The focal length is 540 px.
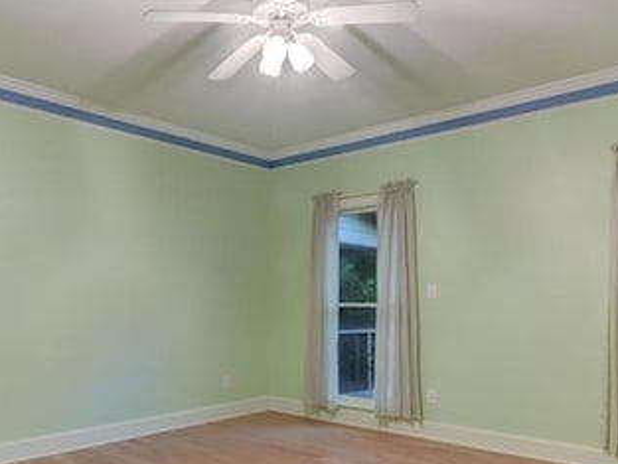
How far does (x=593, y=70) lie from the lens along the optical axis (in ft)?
12.7

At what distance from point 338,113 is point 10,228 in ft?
8.72

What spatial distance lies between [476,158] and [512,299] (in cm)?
114

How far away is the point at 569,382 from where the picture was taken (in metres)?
3.79

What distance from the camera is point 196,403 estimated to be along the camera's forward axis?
4759mm

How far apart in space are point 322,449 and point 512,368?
157 centimetres

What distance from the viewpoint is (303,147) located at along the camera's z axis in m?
5.52

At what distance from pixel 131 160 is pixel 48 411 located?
211 centimetres

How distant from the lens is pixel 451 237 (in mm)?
4484

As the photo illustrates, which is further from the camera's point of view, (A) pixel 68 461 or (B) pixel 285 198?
(B) pixel 285 198

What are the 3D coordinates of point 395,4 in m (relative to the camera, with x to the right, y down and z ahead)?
(0.36, -0.94, 2.46)

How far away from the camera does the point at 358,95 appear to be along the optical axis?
4.22m

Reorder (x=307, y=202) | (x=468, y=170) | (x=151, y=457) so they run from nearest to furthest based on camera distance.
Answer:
(x=151, y=457) < (x=468, y=170) < (x=307, y=202)

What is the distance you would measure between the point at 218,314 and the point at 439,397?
2.17 meters

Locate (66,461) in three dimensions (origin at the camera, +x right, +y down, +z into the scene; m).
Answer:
(-1.72, 1.62, 3.53)

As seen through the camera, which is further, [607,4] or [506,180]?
[506,180]

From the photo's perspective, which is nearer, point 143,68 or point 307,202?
point 143,68

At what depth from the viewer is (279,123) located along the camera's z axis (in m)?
4.84

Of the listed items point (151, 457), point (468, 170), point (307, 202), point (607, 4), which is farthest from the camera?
point (307, 202)

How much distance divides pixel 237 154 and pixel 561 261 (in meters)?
3.10

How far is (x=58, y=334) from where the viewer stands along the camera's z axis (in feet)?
12.7

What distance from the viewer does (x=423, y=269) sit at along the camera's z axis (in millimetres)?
4593

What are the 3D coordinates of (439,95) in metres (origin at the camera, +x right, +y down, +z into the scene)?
(0.96, -0.98, 4.27)
